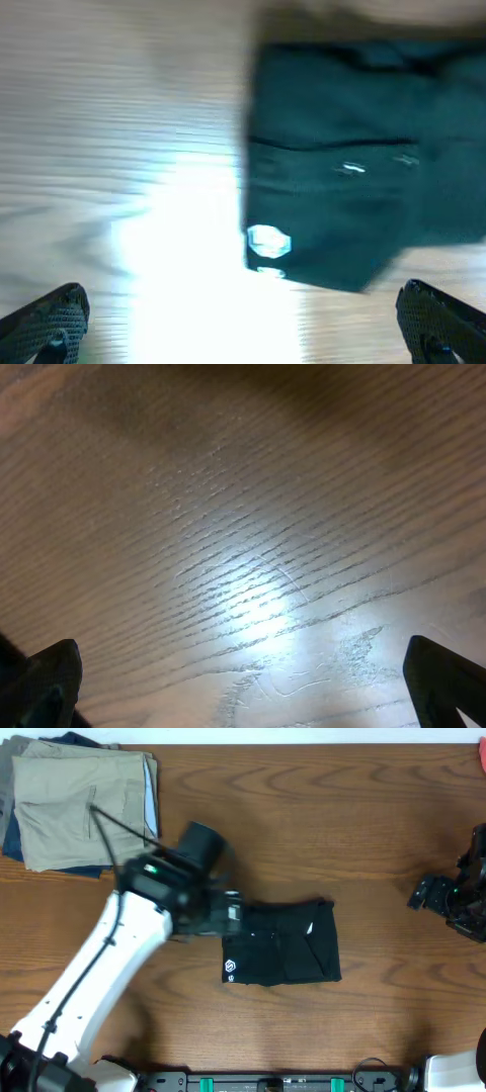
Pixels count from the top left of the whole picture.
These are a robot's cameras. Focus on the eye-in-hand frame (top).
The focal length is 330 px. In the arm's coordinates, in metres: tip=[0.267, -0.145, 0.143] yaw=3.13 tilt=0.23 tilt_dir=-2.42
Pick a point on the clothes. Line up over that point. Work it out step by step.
Clothes: pixel (378, 152)
Going straight down, the gripper lands at: (207, 166)
Error right in the image: about 0.100 m
Error up in the image: about 0.019 m
Image right, in the arm's axes = (cos(yaw), sin(yaw)) = (cos(3.13), sin(3.13)) = (-1.000, 0.012)
Image up, in the arm's axes = (-sin(yaw), cos(yaw)) = (-0.012, -1.000)
Move = error right * image right + error up * image up = 0.100 * (-1.000, 0.012) + 0.019 * (-0.012, -1.000) = (-0.100, -0.018) m
Goal = tip + move = (0.267, -0.145) + (-0.100, -0.018) = (0.167, -0.163) m
Length of the move = sqrt((-0.100)^2 + (-0.018)^2) = 0.102 m
Already lined up (within 0.02 m)? 0.102 >= 0.02, so no
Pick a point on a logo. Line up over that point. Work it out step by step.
Logo: pixel (269, 241)
Going straight down, the gripper lands at: (207, 166)
Error right in the image: about 0.037 m
Error up in the image: about -0.042 m
Image right, in the arm's axes = (cos(yaw), sin(yaw)) = (cos(3.13), sin(3.13)) = (-1.000, 0.012)
Image up, in the arm's axes = (-sin(yaw), cos(yaw)) = (-0.012, -1.000)
Move = error right * image right + error up * image up = 0.037 * (-1.000, 0.012) + (-0.042) * (-0.012, -1.000) = (-0.036, 0.042) m
Goal = tip + move = (0.267, -0.145) + (-0.036, 0.042) = (0.231, -0.103) m
Length of the move = sqrt((-0.036)^2 + 0.042^2) = 0.055 m
Already lined up (within 0.02 m)? 0.055 >= 0.02, so no
